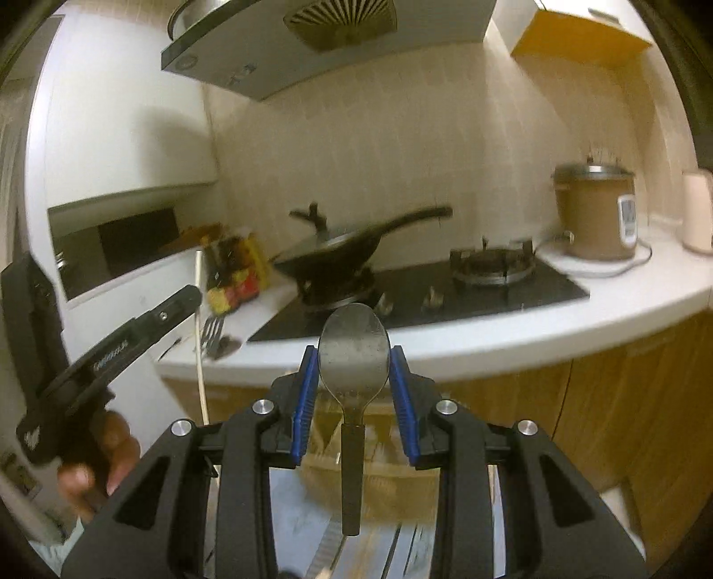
nearer the camera, the spot at pixel [563, 144] or the spot at pixel [491, 299]	spot at pixel [491, 299]
depth of the spot at pixel [180, 386] (inches)	24.4
front-most of the spot at pixel [432, 148], the spot at pixel [265, 346]	spot at pixel [265, 346]
